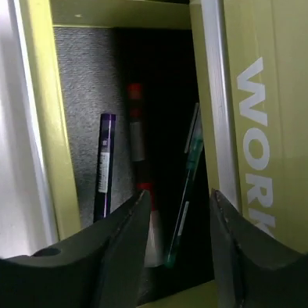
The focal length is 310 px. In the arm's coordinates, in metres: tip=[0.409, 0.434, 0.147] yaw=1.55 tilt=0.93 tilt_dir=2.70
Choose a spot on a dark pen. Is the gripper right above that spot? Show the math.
Dark pen: pixel (105, 165)
Where the gripper would land: (116, 173)
Gap right in the image: about -0.010 m
Gap up in the image: about 0.008 m
Image right, in the arm's axes = (cos(yaw), sin(yaw)) = (cos(1.55), sin(1.55)) = (0.021, 1.000)
Image up, in the arm's axes = (-sin(yaw), cos(yaw)) = (-1.000, 0.021)
Move = gap right * image right + gap up * image up = -0.010 * (0.021, 1.000) + 0.008 * (-1.000, 0.021) = (-0.008, -0.010) m
Goal = tip + move = (0.409, 0.434) + (-0.008, -0.010) = (0.401, 0.424) m
Length of the move = sqrt((-0.008)^2 + (-0.010)^2) = 0.013 m
Lined up (within 0.02 m)? 0.013 < 0.02, so yes
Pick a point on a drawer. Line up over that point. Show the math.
Drawer: pixel (44, 127)
Where the gripper would land: (116, 173)
Gap right in the image: about -0.057 m
Gap up in the image: about 0.034 m
Image right, in the arm's axes = (cos(yaw), sin(yaw)) = (cos(1.55), sin(1.55)) = (0.021, 1.000)
Image up, in the arm's axes = (-sin(yaw), cos(yaw)) = (-1.000, 0.021)
Move = gap right * image right + gap up * image up = -0.057 * (0.021, 1.000) + 0.034 * (-1.000, 0.021) = (-0.035, -0.056) m
Goal = tip + move = (0.409, 0.434) + (-0.035, -0.056) = (0.374, 0.378) m
Length of the move = sqrt((-0.035)^2 + (-0.056)^2) = 0.066 m
Lined up already (within 0.02 m)? 0.066 >= 0.02, so no
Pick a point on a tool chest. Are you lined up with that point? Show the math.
Tool chest: pixel (295, 111)
Where the gripper would land: (116, 173)
Gap right in the image: about 0.016 m
Gap up in the image: about 0.038 m
Image right, in the arm's axes = (cos(yaw), sin(yaw)) = (cos(1.55), sin(1.55)) = (0.021, 1.000)
Image up, in the arm's axes = (-sin(yaw), cos(yaw)) = (-1.000, 0.021)
Move = gap right * image right + gap up * image up = 0.016 * (0.021, 1.000) + 0.038 * (-1.000, 0.021) = (-0.038, 0.017) m
Goal = tip + move = (0.409, 0.434) + (-0.038, 0.017) = (0.371, 0.451) m
Length of the move = sqrt((-0.038)^2 + 0.017^2) = 0.042 m
Lined up (within 0.02 m)? 0.042 >= 0.02, so no
